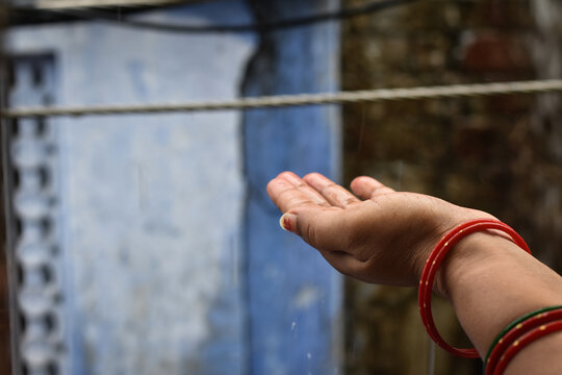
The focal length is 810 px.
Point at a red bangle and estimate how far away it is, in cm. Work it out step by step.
Position in the image: (437, 263)
Edge pixels: (428, 333), (480, 219)
Apparent span = √((480 - 428)² + (333 - 219)²) = 125 px
Physical span ≈ 6.3 cm
Distance from the camera = focal length × physical span / apparent span = 810 × 6.3 / 125 = 40.8 cm
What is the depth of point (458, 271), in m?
0.401
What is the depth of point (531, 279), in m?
0.375
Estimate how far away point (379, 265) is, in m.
0.448
